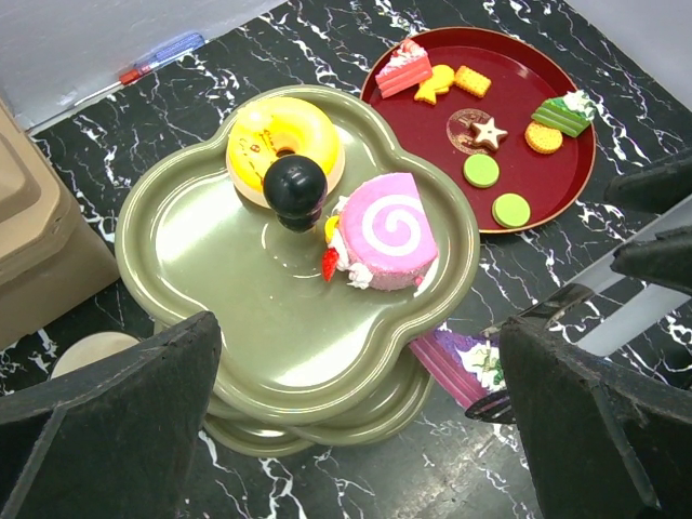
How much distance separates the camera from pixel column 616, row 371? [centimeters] About 9.3 centimeters from the camera.
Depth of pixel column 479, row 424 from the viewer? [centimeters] The depth is 48.0 centimeters.
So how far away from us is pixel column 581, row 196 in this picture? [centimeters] Around 57.9 centimeters.
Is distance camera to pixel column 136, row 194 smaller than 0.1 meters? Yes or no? No.
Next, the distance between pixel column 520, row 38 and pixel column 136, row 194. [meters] My estimate is 0.608 meters.
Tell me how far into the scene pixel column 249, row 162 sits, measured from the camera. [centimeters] Approximately 26.1 centimeters.
